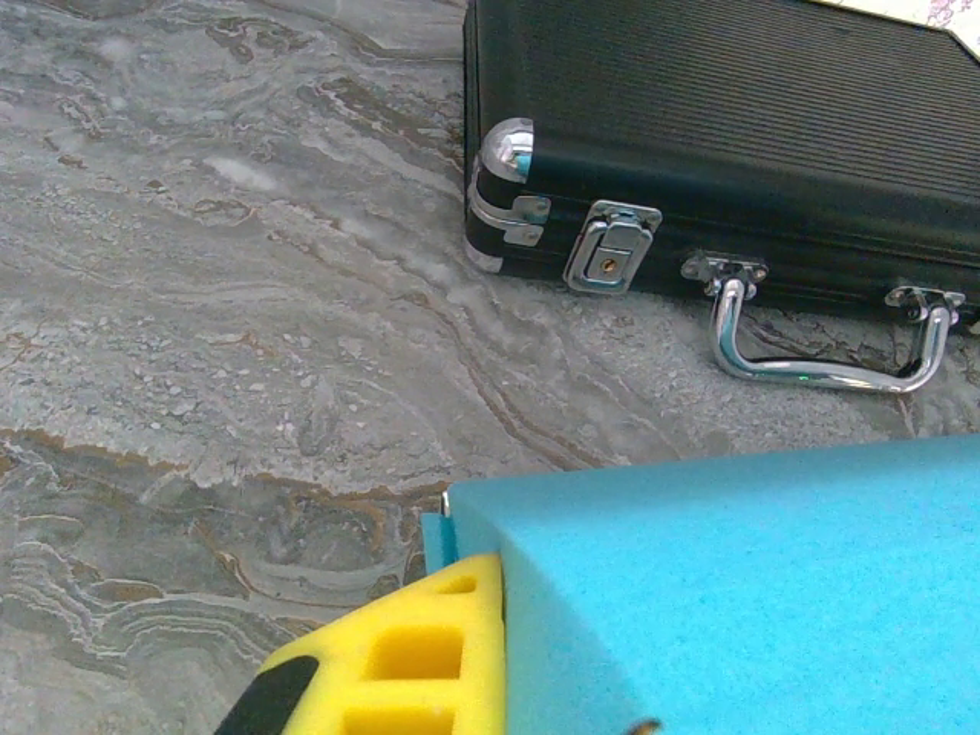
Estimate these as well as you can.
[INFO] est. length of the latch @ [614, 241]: 0.037 meters
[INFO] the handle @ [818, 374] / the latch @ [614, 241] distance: 0.103 meters
